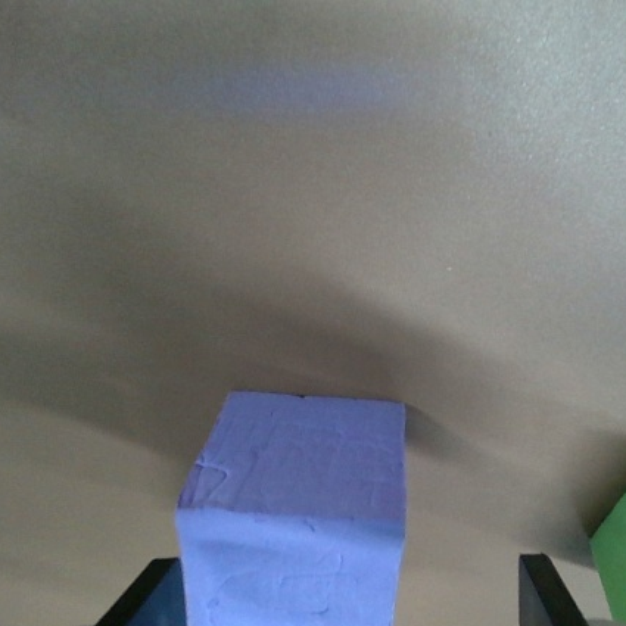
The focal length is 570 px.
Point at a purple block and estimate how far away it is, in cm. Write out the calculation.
Location: (290, 516)
Edges: (176, 517), (404, 531)
Apparent span = √((404 − 176)² + (531 − 517)²) = 228 px
Physical span ≈ 5.9 cm
Depth = focal length × physical span ÷ apparent span = 570 × 5.9 ÷ 228 = 14.8 cm
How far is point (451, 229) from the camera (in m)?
0.168
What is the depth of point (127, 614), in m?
0.119
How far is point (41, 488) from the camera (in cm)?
22.1
